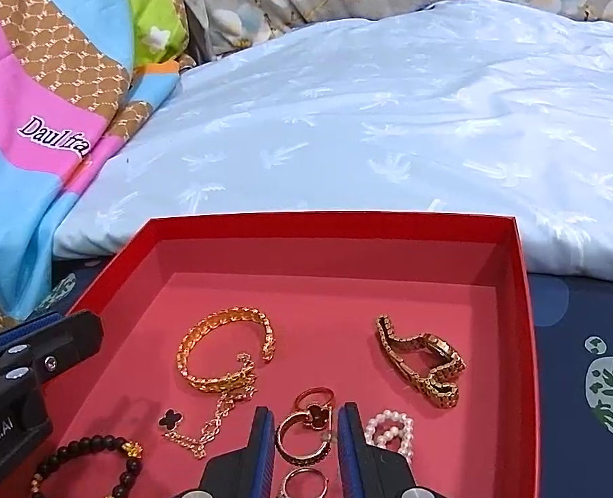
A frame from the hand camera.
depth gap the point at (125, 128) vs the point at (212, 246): 22.3 cm
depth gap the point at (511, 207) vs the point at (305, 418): 5.2 cm
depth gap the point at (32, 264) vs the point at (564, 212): 11.9 cm
